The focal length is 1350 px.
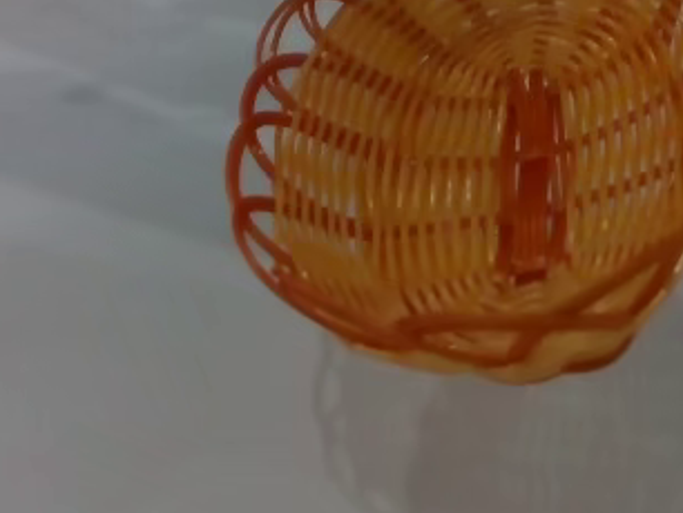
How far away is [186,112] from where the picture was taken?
0.515 meters

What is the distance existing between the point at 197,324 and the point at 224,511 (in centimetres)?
7.9

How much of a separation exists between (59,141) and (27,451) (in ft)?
0.545

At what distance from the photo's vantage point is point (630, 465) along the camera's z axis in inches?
13.87

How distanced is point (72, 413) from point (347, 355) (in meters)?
0.079

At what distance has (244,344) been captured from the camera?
0.397m

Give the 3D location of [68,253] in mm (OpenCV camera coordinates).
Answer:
(-88, -1, 438)

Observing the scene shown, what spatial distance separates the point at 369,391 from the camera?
37.8cm

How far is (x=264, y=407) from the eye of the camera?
1.227ft

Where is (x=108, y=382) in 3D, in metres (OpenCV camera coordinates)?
(-0.066, 0.036, 0.384)

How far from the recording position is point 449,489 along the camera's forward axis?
0.346 m

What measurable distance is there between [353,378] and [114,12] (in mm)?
269

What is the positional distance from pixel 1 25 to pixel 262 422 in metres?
0.283

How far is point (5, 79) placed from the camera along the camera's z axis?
1.766 feet

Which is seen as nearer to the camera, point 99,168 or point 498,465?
point 498,465

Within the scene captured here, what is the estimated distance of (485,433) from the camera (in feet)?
1.192

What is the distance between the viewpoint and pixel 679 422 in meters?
0.365

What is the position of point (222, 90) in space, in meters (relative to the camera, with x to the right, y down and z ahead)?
(-0.047, -0.065, 0.528)
